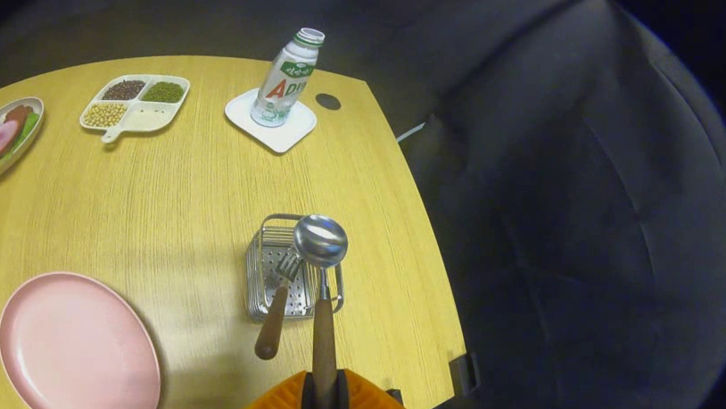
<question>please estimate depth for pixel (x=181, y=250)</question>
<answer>277 millimetres</answer>
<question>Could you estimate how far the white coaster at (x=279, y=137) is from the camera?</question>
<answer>446 millimetres</answer>
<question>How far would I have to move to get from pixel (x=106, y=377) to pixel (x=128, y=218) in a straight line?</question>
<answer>205 millimetres</answer>
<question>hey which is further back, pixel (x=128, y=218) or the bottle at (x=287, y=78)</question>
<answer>the bottle at (x=287, y=78)</answer>
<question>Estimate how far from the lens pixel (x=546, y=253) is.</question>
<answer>625 millimetres</answer>
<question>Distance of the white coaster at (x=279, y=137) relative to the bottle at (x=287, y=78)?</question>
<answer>119 millimetres</answer>
